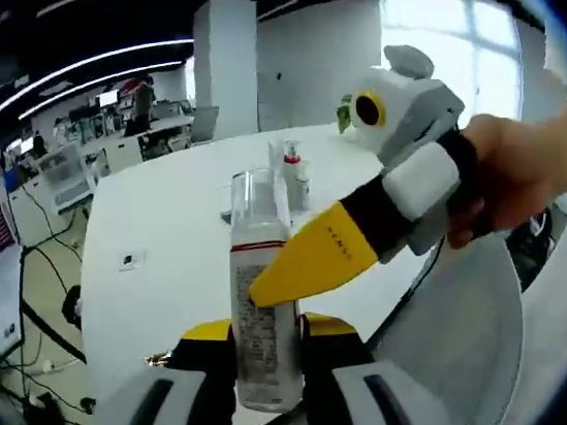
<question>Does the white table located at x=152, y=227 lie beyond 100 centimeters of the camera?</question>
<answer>No</answer>
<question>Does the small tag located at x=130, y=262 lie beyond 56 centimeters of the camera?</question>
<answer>No</answer>
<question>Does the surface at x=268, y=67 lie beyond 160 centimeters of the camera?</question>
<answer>Yes</answer>
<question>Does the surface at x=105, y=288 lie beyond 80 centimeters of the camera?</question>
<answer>No</answer>
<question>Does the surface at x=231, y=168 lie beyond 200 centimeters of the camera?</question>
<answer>No</answer>
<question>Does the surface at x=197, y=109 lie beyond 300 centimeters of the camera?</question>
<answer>No</answer>
